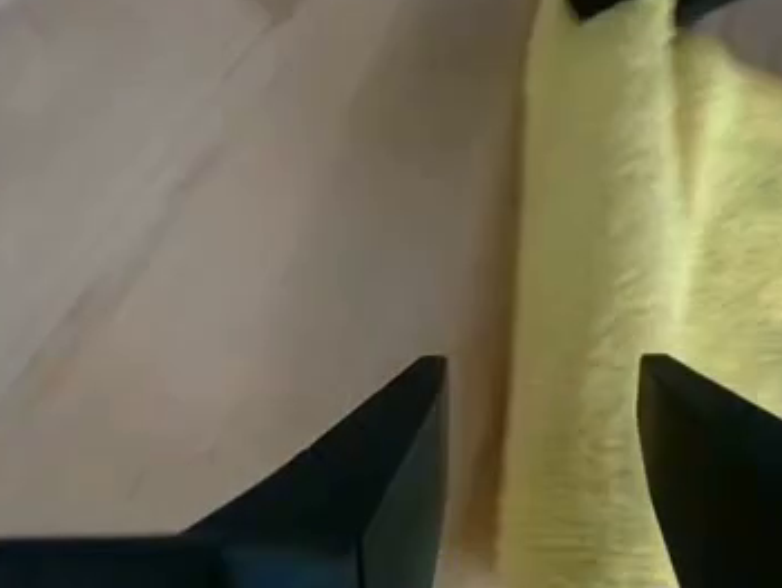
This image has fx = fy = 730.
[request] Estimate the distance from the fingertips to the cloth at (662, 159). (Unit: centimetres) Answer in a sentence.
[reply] The distance separating the cloth at (662, 159) from the fingertips is 6.5 centimetres.
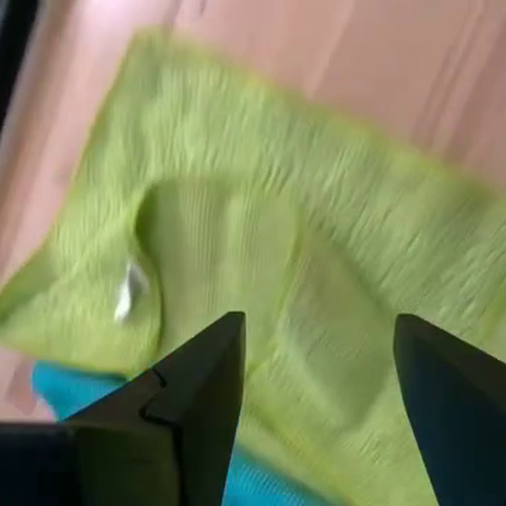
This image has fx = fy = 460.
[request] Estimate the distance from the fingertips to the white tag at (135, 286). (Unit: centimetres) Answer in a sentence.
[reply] The distance separating the white tag at (135, 286) from the fingertips is 16.7 centimetres.
